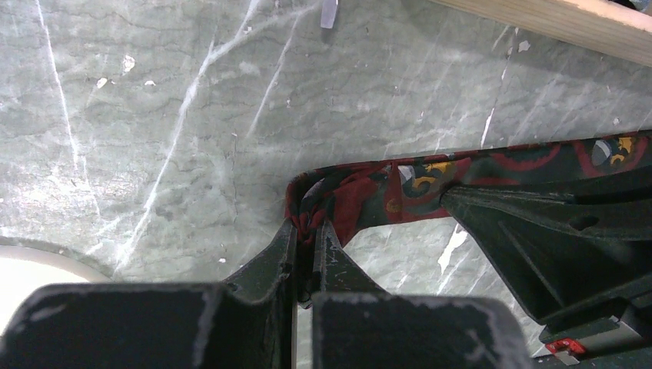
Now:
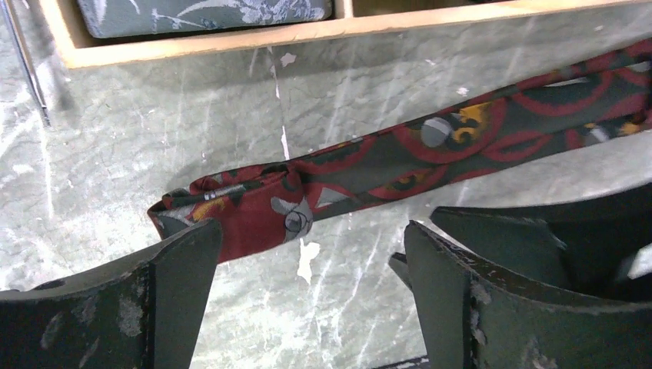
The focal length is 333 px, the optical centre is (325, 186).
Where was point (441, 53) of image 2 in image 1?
[617, 83]
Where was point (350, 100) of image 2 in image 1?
[547, 101]
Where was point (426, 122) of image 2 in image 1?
[596, 142]
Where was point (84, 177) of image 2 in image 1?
[306, 100]
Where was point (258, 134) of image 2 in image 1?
[473, 108]
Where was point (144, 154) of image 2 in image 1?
[373, 94]
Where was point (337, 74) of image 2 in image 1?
[549, 74]
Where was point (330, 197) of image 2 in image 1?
hidden
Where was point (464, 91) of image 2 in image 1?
[617, 122]
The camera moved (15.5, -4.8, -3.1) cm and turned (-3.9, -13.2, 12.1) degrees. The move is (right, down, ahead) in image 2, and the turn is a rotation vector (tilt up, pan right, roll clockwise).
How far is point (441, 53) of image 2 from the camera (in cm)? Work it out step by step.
Match in image 1: (617, 83)
Lens distortion: small
With the camera's turn undone = (617, 83) rotated by (3.9, 13.2, -12.1) degrees = (761, -65)
Disparity in x = 761 - 441 = 320 px
Pixels from centre = 761 - 325 = 436 px
Depth = (focal length * move right - pixels from centre * move ahead) / disparity = (333 * 15.5 - 436 * (-3.1)) / 320 = (5161.5 - (-1351.6)) / 320 = 6513.1 / 320 = 20.4 cm
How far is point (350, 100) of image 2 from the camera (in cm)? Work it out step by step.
Match in image 1: (547, 101)
Lens distortion: small
With the camera's turn undone = (547, 101) rotated by (3.9, 13.2, -12.1) degrees = (656, -10)
Disparity in x = 656 - 350 = 306 px
Pixels from centre = 656 - 325 = 331 px
Depth = (focal length * move right - pixels from centre * move ahead) / disparity = (333 * 15.5 - 331 * (-3.1)) / 306 = (5161.5 - (-1026.1)) / 306 = 6187.6 / 306 = 20.2 cm
